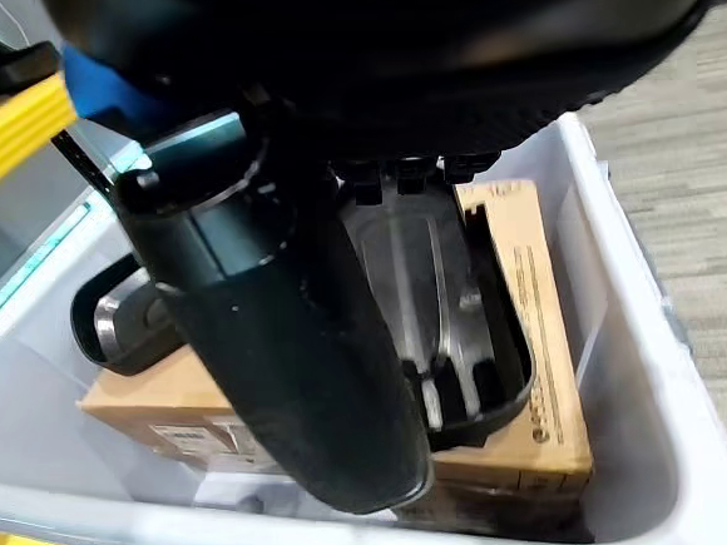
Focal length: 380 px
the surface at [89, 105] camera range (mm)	55
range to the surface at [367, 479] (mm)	85
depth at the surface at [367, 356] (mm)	75
